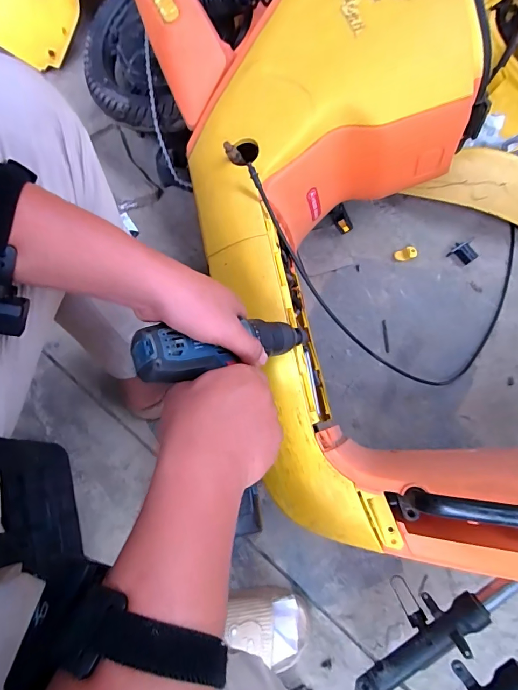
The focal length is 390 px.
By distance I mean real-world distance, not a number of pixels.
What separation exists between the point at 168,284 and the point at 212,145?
1.109 ft

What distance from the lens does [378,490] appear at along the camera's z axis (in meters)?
0.396

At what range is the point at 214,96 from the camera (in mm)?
575

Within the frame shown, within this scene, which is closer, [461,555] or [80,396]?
[461,555]

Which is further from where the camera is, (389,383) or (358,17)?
(389,383)

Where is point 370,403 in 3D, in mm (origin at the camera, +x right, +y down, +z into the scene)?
(200, 105, 699)

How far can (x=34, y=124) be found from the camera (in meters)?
0.312

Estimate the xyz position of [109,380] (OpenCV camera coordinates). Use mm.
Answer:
(-277, 66, 722)

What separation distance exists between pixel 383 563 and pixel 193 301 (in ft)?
1.900

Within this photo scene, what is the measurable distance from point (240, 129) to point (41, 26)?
2.292ft

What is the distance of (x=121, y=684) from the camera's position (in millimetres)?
175

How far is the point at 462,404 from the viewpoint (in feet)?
2.264

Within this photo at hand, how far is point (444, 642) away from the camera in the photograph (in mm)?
510

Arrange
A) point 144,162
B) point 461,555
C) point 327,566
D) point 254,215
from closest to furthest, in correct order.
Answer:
1. point 461,555
2. point 254,215
3. point 327,566
4. point 144,162

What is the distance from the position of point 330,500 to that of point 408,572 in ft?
1.170

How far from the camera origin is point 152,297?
0.298 metres

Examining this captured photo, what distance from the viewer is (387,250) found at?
77.0cm

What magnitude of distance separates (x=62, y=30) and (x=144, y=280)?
3.057ft

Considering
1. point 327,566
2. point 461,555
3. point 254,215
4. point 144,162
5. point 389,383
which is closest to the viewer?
point 461,555

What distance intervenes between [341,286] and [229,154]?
0.343m

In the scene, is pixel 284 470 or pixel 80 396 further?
pixel 80 396

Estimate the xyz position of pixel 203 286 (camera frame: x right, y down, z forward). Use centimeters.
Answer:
(-4.6, -4.8, 32.0)

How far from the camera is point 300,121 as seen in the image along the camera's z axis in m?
0.515
